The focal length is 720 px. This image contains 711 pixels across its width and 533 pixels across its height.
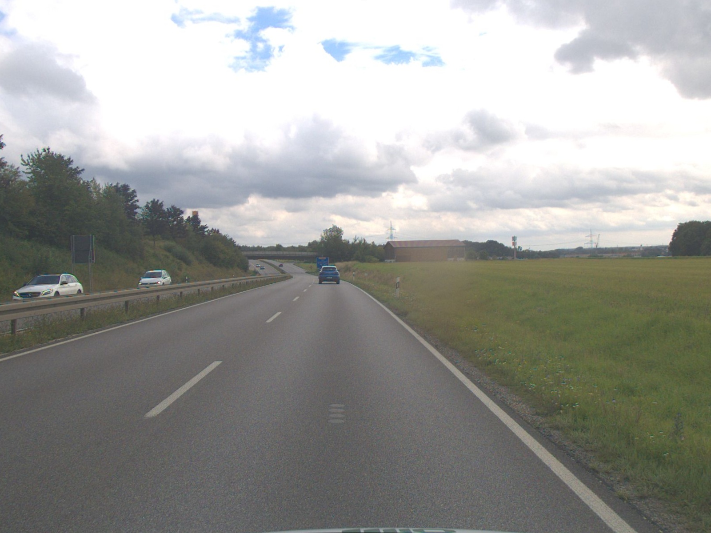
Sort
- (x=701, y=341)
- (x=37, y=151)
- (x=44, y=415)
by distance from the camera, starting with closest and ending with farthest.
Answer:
(x=44, y=415) → (x=701, y=341) → (x=37, y=151)

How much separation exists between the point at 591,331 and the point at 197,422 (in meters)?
11.3

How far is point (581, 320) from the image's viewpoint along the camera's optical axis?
690 inches

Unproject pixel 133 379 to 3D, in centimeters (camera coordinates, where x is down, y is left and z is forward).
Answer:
(145, 297, 961)

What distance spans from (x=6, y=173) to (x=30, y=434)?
192 ft

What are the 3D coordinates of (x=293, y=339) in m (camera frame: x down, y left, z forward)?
(1.42, 1.28, 14.78)

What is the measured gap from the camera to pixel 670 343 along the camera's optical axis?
12.7 meters

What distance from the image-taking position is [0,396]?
841cm

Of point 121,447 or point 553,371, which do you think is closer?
point 121,447

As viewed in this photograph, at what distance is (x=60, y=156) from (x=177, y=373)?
2820 inches

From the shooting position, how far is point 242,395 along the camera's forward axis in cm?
848

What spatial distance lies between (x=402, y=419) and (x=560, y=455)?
1.83 meters

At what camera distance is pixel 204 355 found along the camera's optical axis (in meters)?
12.0

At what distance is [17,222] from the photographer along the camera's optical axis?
58816 mm

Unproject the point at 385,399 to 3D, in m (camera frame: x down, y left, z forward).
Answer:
(1.46, -0.34, 8.23)

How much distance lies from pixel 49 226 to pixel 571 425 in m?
62.2

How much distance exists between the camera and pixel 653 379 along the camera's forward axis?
10337mm

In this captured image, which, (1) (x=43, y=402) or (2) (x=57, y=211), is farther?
(2) (x=57, y=211)

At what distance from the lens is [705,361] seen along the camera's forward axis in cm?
1104

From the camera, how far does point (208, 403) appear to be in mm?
7903

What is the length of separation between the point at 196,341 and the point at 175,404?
6.70m

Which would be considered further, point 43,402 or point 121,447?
point 43,402

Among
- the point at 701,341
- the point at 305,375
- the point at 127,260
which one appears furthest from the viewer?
the point at 127,260
